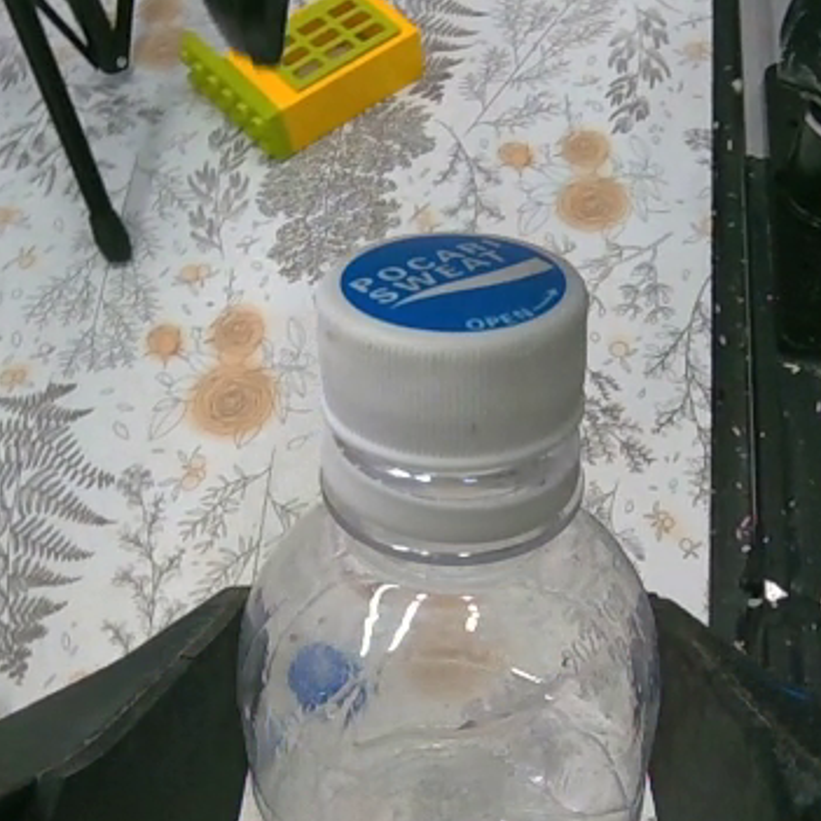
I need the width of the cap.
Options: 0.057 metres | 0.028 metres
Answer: 0.028 metres
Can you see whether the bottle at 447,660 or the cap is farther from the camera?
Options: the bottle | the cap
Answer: the bottle
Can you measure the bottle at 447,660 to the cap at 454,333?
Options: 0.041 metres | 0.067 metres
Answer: 0.041 metres
